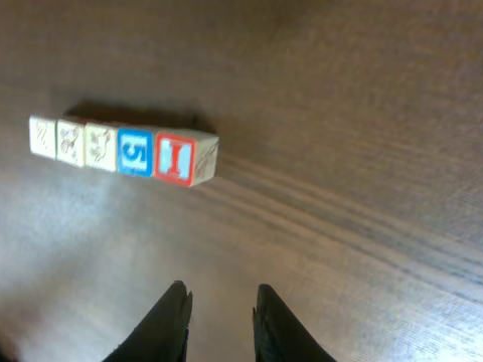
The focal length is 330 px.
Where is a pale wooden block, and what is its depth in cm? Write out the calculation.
Pixel: (42, 125)
Edge pixels: (42, 118), (42, 156)
Apparent size = 156 - 118 = 38 px
Physical size ≈ 3.0 cm
Distance = focal length · physical size / apparent size = 330 · 3.0 / 38 = 26.1 cm
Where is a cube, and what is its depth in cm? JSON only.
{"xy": [185, 147], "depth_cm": 19.7}
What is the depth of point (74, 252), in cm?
31.5
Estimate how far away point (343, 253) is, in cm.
19.8
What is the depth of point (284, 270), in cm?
21.8
